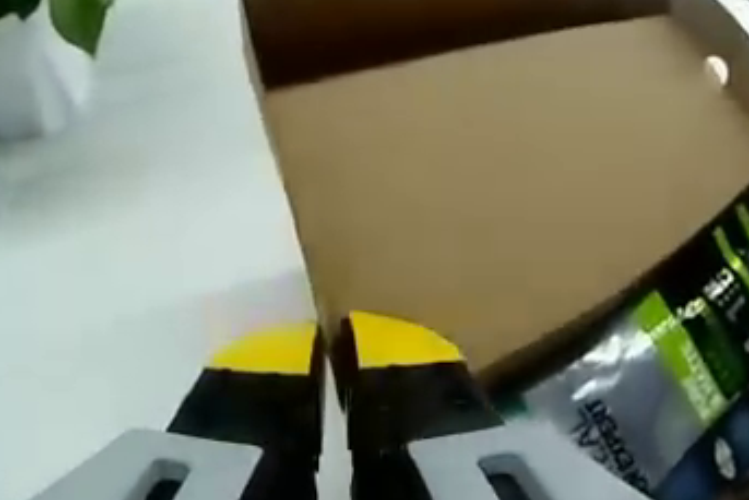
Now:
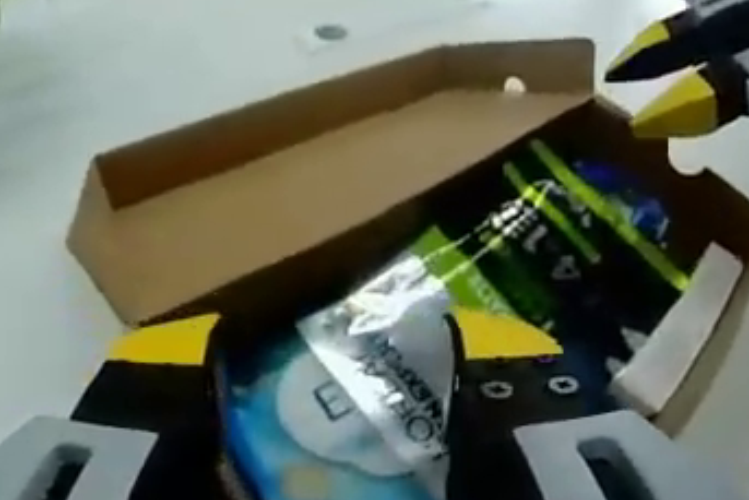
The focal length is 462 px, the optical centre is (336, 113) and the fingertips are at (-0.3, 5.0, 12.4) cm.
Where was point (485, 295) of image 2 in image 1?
[694, 364]
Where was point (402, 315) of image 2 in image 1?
[621, 382]
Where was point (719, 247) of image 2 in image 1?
out of view
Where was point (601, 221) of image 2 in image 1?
out of view
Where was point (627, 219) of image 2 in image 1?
out of view
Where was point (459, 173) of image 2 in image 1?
[687, 241]
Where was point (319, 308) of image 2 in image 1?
[548, 377]
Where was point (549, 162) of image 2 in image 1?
[748, 228]
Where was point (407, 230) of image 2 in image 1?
[634, 295]
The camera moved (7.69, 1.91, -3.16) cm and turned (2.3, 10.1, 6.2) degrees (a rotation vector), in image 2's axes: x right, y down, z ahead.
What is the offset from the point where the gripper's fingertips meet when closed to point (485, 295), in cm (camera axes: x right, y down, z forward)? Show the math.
In image 1: (694, 364)
Lens distortion: too large to triangulate
Estimated depth ≈ 18.8 cm
Right of the camera ≈ 6.7 cm
Down from the camera ≈ 8.2 cm
From the fingertips = (right, down, depth) - fingertips = (6.7, 8.2, 18.8) - (-0.3, 5.0, 12.4) = (7.0, 3.2, 6.4) cm
Between the fingers? no
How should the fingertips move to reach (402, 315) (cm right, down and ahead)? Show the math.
In image 1: (621, 382)
Lens distortion: too large to triangulate
Estimated depth ≈ 18.9 cm
Right of the camera ≈ 3.0 cm
Down from the camera ≈ 8.9 cm
From the fingertips = (right, down, depth) - fingertips = (3.0, 8.9, 18.9) - (-0.3, 5.0, 12.4) = (3.3, 3.9, 6.5) cm
Between the fingers? no
